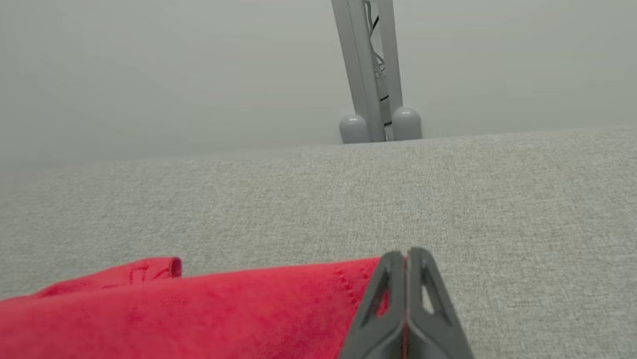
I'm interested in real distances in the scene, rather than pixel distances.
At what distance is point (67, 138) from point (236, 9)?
34.2 cm

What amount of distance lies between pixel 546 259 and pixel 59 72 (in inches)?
24.41

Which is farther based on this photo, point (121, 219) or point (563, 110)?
point (563, 110)

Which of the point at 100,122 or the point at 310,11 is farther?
the point at 100,122

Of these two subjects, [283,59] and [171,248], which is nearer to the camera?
[171,248]

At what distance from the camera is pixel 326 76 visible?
521mm

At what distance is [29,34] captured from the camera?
0.557 m

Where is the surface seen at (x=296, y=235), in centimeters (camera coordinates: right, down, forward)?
(-1.0, 2.8, 21.4)

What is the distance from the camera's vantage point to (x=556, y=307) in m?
0.146

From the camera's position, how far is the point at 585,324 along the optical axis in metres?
0.138

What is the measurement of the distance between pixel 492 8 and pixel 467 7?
0.027 meters

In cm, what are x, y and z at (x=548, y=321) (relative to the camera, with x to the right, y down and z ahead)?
(8.7, 5.5, 14.3)

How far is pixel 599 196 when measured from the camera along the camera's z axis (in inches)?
7.49

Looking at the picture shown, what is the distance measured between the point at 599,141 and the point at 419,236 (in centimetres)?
14.6

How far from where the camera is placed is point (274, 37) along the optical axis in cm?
50.0

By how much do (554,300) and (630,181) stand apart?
9.9 centimetres

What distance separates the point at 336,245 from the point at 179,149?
1.602ft

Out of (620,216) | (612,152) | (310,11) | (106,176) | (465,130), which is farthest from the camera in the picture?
(465,130)

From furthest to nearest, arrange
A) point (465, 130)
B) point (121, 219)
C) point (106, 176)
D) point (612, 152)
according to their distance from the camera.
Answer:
point (465, 130) > point (106, 176) > point (121, 219) > point (612, 152)

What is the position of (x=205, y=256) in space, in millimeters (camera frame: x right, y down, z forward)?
(-54, 38, 215)

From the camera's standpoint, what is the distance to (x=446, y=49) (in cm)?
47.4

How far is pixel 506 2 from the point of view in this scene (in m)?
0.421

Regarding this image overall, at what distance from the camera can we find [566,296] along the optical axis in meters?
0.149
